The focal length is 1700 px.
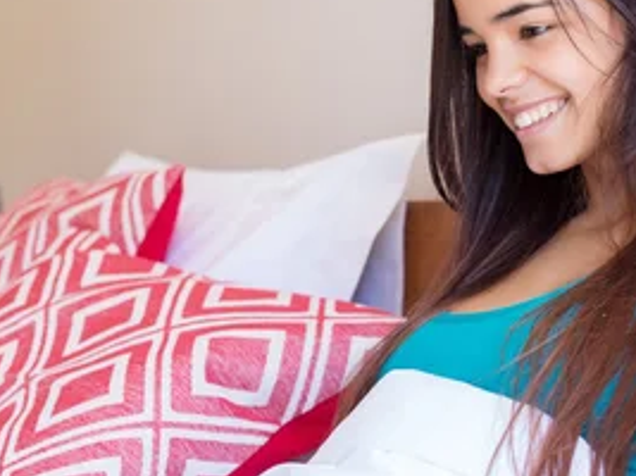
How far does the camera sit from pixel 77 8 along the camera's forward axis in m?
3.23

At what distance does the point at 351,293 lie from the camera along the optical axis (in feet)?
7.07

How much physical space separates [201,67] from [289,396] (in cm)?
118

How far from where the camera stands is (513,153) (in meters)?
1.73

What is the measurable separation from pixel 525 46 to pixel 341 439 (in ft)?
1.29

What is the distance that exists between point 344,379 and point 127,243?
0.49 m

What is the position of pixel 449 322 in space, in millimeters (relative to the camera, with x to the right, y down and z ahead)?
(122, 79, 1583)

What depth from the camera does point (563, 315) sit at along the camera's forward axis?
4.75 ft

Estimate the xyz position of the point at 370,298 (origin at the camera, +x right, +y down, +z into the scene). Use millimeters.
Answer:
(68, 79, 2220)

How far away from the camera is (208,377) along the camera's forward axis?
1.73 meters

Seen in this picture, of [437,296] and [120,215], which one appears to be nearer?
[437,296]

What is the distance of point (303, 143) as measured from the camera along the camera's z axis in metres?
2.56

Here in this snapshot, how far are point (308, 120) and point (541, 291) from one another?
99 cm

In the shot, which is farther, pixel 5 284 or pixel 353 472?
pixel 5 284

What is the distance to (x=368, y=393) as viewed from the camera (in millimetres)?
1554

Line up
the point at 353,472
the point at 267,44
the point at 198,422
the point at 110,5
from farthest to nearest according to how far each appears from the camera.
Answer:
the point at 110,5 → the point at 267,44 → the point at 198,422 → the point at 353,472

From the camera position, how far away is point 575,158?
154cm

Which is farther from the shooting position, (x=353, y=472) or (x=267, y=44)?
(x=267, y=44)

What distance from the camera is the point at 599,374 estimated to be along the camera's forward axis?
135cm

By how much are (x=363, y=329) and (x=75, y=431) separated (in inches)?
12.6

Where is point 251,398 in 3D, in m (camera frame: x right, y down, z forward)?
(-0.07, 0.16, 1.74)

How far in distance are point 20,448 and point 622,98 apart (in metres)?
0.68

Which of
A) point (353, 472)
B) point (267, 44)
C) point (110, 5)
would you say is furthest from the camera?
point (110, 5)
